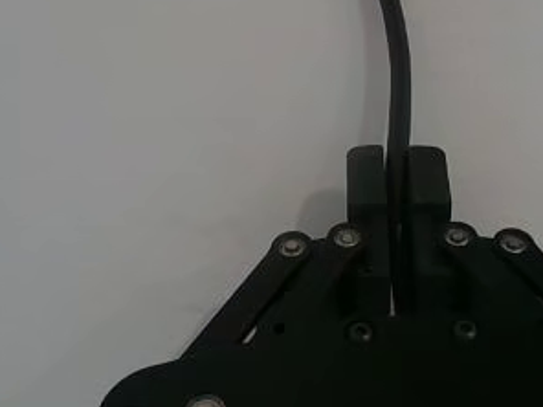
[INFO] estimated depth of point (393, 110): 181 millimetres
[INFO] point (263, 189) camera range: 197 millimetres
[INFO] point (87, 72) depth value: 215 millimetres
